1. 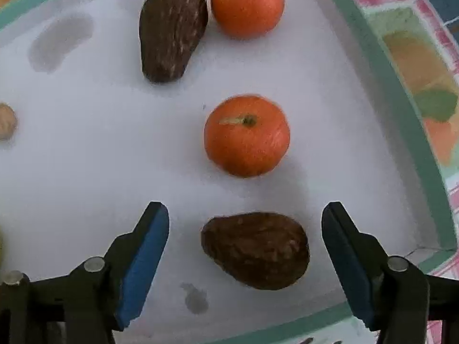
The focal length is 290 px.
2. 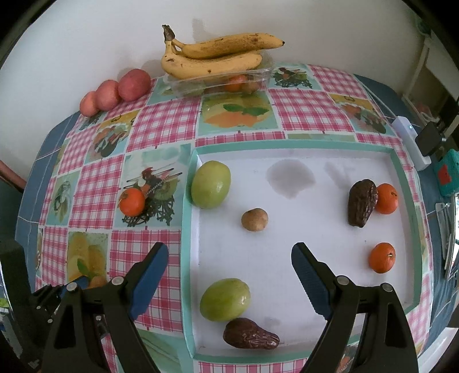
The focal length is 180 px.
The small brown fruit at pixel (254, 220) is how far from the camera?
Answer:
0.167 m.
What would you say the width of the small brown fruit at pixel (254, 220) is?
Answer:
0.027 m.
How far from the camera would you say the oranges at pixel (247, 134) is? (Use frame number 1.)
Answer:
0.113 m.
